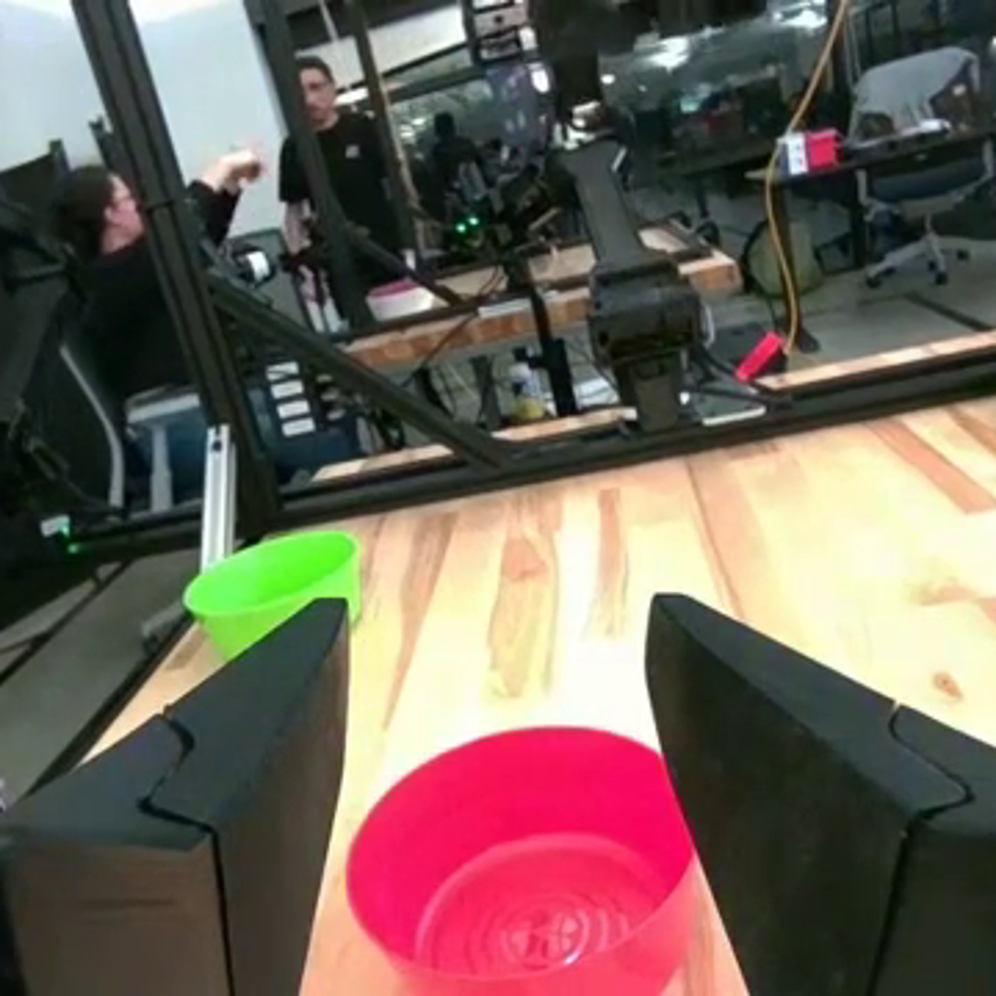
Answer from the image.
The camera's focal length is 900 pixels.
Input: How far ahead of your fingertips is the red bowl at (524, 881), counting only the way the gripper faces?
Output: Still 17.5 centimetres.
Input: is the red bowl left of the jaws
True or false?
Output: false
